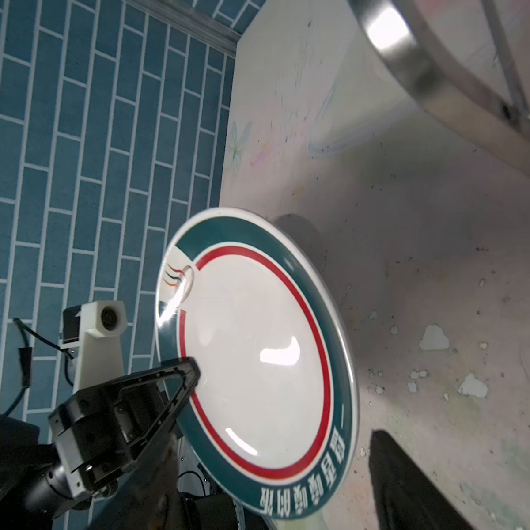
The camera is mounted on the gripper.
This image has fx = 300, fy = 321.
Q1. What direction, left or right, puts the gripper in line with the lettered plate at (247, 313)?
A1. left

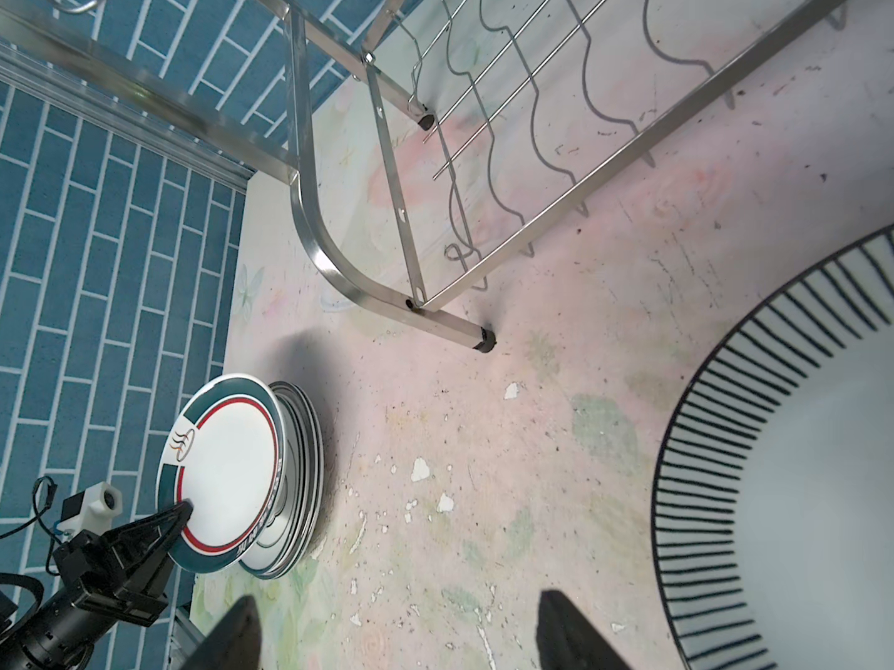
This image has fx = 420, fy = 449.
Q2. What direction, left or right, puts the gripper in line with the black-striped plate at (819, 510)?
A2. right

